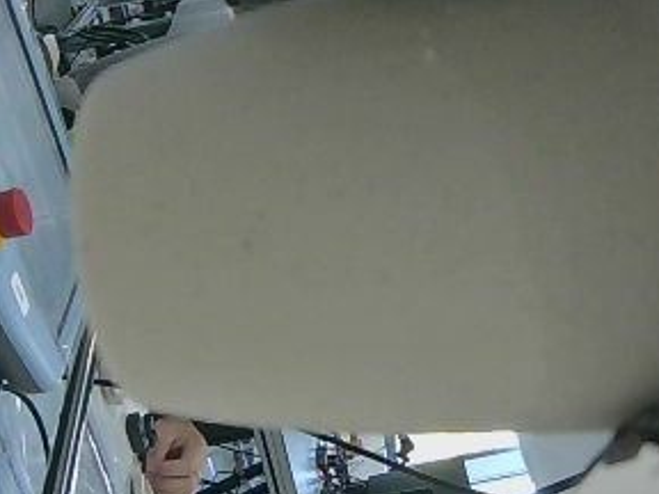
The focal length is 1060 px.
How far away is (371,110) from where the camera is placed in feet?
0.35

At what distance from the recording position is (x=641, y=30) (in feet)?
0.32

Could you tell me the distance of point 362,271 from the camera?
108 mm

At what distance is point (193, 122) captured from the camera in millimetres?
118

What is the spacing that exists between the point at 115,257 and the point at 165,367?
0.01 meters

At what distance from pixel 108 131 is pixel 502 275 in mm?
51

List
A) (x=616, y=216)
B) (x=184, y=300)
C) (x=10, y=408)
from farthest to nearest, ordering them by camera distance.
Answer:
(x=10, y=408)
(x=184, y=300)
(x=616, y=216)

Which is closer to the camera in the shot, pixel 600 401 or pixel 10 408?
pixel 600 401

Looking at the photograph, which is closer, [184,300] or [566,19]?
[566,19]

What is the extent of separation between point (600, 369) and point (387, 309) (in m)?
0.02

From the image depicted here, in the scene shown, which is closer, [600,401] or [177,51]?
[600,401]

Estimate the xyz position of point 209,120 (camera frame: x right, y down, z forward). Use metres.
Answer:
(-0.013, -0.014, 0.117)

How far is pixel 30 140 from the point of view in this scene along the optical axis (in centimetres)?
72.9

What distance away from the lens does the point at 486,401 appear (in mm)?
108

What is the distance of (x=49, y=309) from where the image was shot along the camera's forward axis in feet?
2.25

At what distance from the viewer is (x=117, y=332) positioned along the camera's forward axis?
4.99 inches

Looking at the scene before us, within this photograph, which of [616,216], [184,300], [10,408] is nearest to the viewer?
[616,216]

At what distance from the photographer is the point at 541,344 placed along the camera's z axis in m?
0.10

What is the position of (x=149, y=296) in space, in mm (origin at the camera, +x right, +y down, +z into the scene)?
(-20, 6, 122)

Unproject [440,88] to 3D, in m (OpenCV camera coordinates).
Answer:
(0.011, -0.016, 0.104)

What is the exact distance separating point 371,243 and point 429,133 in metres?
0.01
